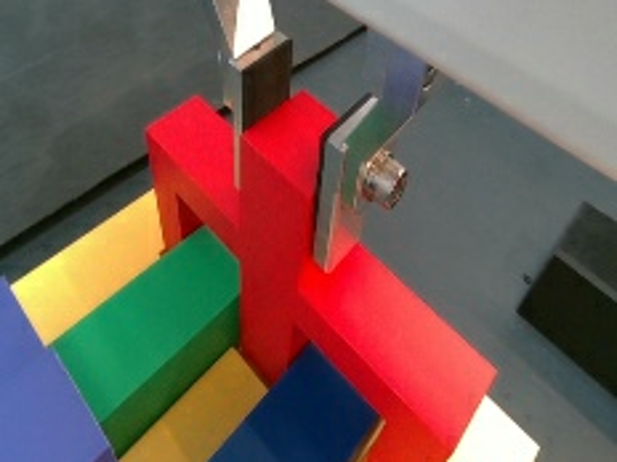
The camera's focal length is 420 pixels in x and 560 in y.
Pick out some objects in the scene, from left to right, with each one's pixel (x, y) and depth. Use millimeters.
yellow board: [81, 277], 223 mm
green block: [131, 359], 171 mm
black block: [573, 301], 275 mm

